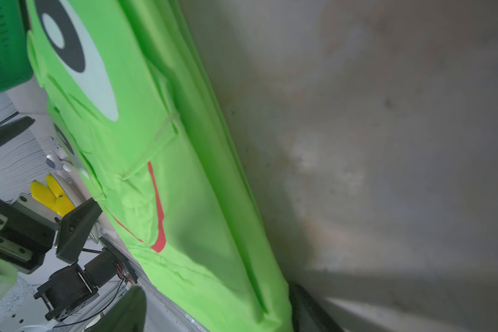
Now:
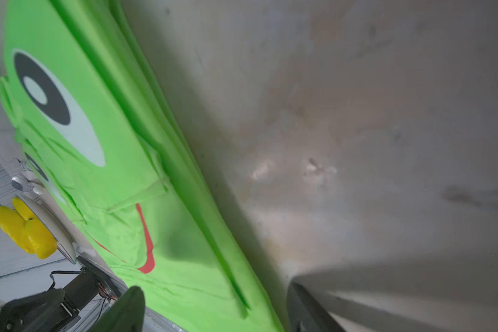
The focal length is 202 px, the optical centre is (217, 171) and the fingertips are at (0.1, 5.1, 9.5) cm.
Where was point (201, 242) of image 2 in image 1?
[215, 213]
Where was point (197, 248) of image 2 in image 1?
[211, 222]
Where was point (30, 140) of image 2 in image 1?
[58, 107]
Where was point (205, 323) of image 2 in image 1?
[218, 316]
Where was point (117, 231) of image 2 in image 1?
[132, 202]
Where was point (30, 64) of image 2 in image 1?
out of view
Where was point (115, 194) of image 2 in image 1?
[128, 154]
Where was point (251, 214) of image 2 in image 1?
[287, 187]
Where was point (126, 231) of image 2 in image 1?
[140, 200]
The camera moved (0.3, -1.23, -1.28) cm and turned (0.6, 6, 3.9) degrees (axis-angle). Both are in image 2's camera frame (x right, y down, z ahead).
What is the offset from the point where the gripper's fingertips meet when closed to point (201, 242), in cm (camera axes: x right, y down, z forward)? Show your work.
Same point in image 1: (215, 213)
Lens distortion: small, but non-square pixels can throw off triangulation
Estimated depth ~ 9.2 cm
Right of the camera ~ -0.7 cm
Down from the camera ~ 3.0 cm
From the fingertips = (right, down, depth) - fingertips = (-0.7, 3.0, 9.2) - (0.1, 5.1, 9.5) = (-0.8, -2.1, -0.3) cm
If I closed now, would that point be between the fingertips? no
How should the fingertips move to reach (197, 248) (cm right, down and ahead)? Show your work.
Same point in image 1: (211, 222)
Lens distortion: small, but non-square pixels can throw off triangulation
Estimated depth ~ 9.5 cm
Right of the camera ~ -0.9 cm
Down from the camera ~ 3.4 cm
From the fingertips = (right, down, depth) - fingertips = (-0.9, 3.4, 9.5) - (0.1, 5.1, 9.5) = (-1.0, -1.7, 0.0) cm
If I closed now, would that point be between the fingertips? maybe
